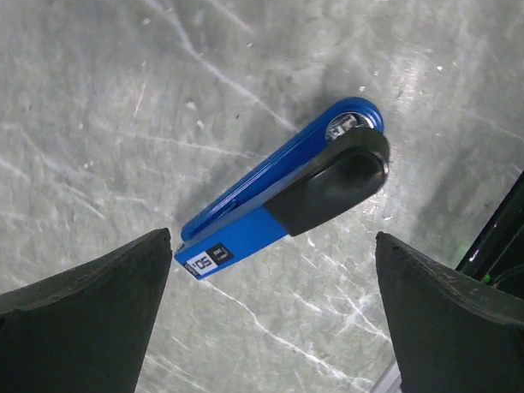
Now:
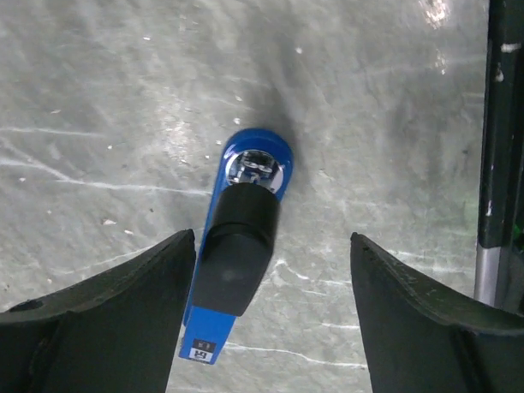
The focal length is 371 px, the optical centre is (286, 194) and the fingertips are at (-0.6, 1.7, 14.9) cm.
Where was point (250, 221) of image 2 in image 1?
[383, 159]
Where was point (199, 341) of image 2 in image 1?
[221, 247]
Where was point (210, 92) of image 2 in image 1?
[360, 56]
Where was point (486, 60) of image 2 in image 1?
out of view
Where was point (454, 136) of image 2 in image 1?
[487, 189]
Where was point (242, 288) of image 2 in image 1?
[331, 209]
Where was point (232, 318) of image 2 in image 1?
[281, 236]
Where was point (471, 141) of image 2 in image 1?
[494, 199]
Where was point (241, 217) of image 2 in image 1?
[380, 152]
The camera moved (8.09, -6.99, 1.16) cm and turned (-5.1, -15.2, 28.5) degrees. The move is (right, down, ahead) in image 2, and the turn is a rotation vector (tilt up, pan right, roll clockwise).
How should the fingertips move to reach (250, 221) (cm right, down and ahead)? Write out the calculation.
In image 1: (383, 159)
Lens distortion: small
With the camera's turn undone = (383, 159) rotated by (5.1, 15.2, -28.5) degrees = (455, 47)
Disparity in x = 455 - 250 = 205 px
Pixels from centre = 455 - 286 = 169 px
Depth = (focal length · move right - pixels from centre · move ahead) / disparity = (371 · 8.09 - 169 · 1.16) / 205 = (3001.39 - 196.04) / 205 = 2805.35 / 205 = 13.7 cm
Right of the camera = (x - centre x) · depth / focal length = (250 - 286) · 13.7 / 371 = -1.3 cm
Down from the camera = (y - centre y) · depth / focal length = (221 - 194) · 13.7 / 371 = 1.0 cm
Offset = (right, down, depth) - fingertips = (-1.3, 1.0, 13.7) - (-0.6, 1.7, 14.9) = (-0.7, -0.7, -1.2) cm
Between the fingers? maybe
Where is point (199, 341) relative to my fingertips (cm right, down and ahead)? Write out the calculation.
In image 1: (221, 247)
Lens distortion: small
With the camera's turn undone = (221, 247) rotated by (5.1, 15.2, -28.5) degrees = (341, 215)
Disparity in x = 341 - 199 = 142 px
Pixels from centre = 341 - 286 = 55 px
Depth = (focal length · move right - pixels from centre · move ahead) / disparity = (371 · 8.09 - 55 · 1.16) / 142 = (3001.39 - 63.8) / 142 = 2937.59 / 142 = 20.7 cm
Right of the camera = (x - centre x) · depth / focal length = (199 - 286) · 20.7 / 371 = -4.9 cm
Down from the camera = (y - centre y) · depth / focal length = (341 - 194) · 20.7 / 371 = 8.2 cm
Offset = (right, down, depth) - fingertips = (-4.9, 8.2, 20.7) - (-0.6, 1.7, 14.9) = (-4.3, 6.5, 5.8) cm
Between the fingers? no
